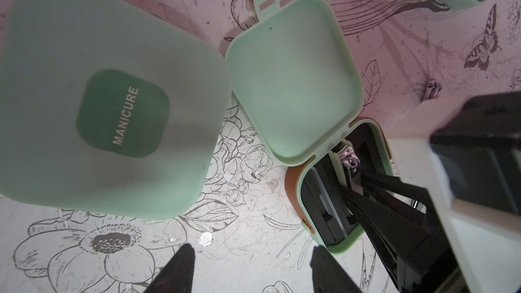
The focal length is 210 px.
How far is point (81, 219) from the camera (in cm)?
13.7
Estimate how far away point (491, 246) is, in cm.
8.8
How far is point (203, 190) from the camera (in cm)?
16.5
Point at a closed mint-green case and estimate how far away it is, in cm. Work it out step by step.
Position in the image: (106, 102)
Opposite edges: (80, 209), (131, 5)
Apparent size = √((131 − 80)² + (209 − 5)²) = 210 px
Real size ≈ 10.4 cm
Depth = focal length × real size ÷ apparent size = 210 × 10.4 ÷ 210 = 10.4 cm
